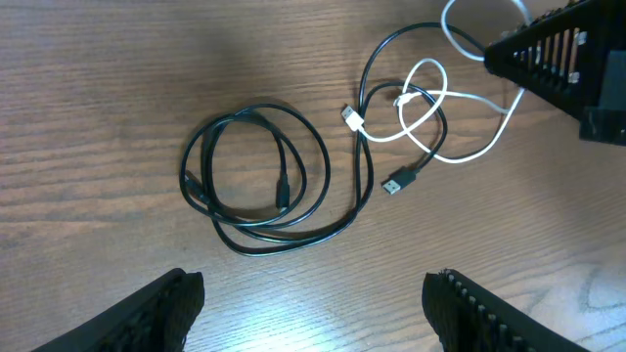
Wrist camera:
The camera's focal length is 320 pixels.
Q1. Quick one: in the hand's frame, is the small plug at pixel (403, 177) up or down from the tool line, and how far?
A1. Down 70 mm.

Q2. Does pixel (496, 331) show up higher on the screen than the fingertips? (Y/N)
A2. N.

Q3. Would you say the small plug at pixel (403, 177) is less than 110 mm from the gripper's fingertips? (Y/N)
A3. N.

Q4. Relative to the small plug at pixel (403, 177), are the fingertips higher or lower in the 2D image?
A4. Lower.

